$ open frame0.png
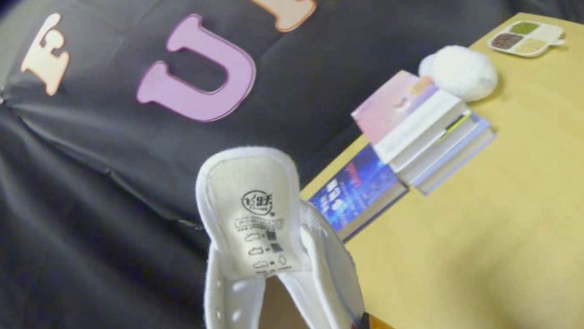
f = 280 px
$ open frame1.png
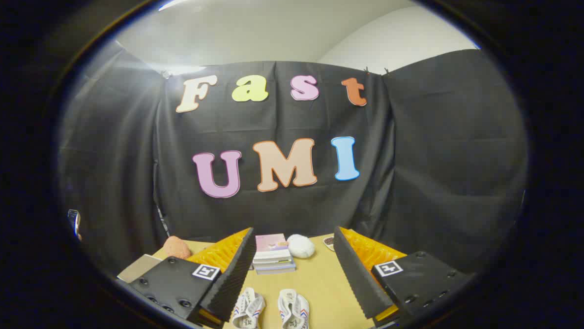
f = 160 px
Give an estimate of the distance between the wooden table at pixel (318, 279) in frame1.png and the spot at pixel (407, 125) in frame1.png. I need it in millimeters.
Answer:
1181 millimetres
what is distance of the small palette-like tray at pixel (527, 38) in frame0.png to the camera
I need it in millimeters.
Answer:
421 millimetres
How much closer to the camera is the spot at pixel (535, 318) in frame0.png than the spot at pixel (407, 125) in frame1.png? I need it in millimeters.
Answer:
723 millimetres
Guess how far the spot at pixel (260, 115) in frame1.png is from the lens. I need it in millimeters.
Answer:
958 millimetres
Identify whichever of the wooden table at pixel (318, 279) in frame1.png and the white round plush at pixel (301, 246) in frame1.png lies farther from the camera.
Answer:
The white round plush
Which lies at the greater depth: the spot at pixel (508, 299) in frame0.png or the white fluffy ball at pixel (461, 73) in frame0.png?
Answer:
The white fluffy ball at pixel (461, 73) in frame0.png
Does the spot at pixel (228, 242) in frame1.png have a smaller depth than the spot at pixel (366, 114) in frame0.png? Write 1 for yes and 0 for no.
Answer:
1
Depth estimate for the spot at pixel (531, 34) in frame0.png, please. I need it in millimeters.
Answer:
419 millimetres
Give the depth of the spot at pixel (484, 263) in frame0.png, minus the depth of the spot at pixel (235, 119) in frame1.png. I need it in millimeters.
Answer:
-658 millimetres
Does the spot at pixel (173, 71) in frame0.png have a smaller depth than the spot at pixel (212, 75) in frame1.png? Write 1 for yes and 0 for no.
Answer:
1
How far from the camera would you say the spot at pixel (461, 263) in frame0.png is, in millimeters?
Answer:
297 millimetres
